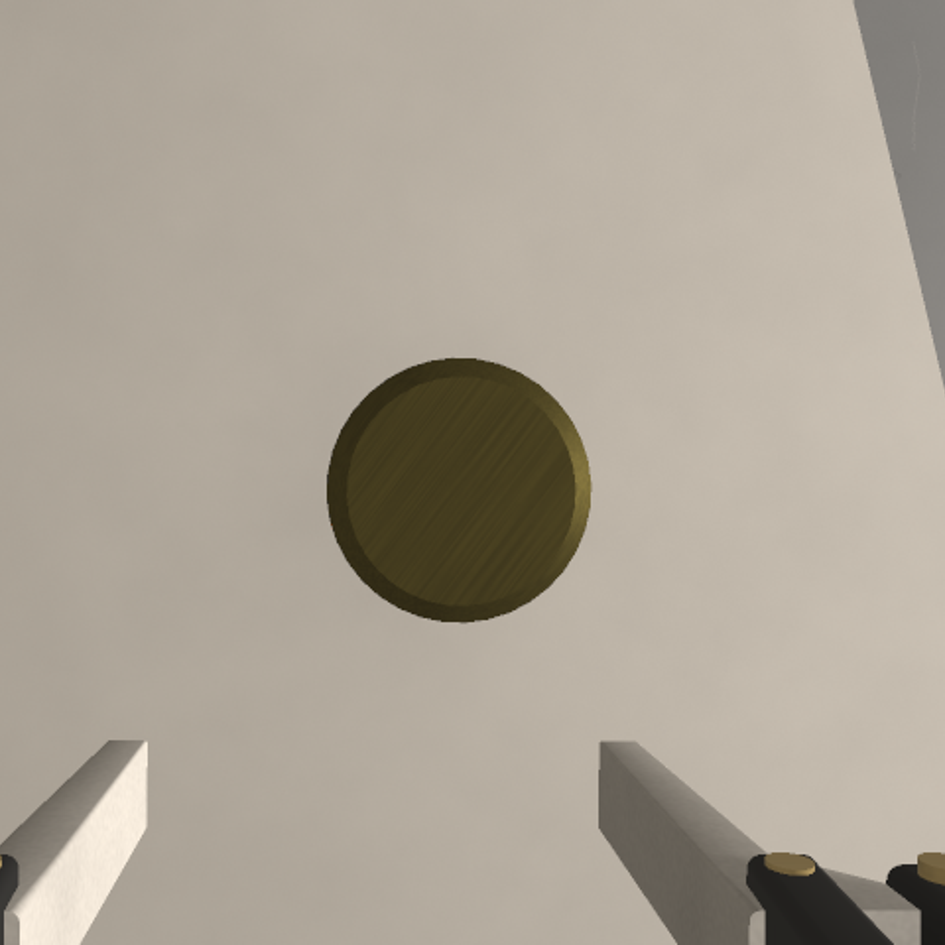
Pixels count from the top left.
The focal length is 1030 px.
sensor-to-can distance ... 0.202 metres
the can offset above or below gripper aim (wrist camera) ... 0.043 metres up
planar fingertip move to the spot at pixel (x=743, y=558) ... 0.125 metres right and 0.017 metres up
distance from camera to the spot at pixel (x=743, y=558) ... 0.339 metres
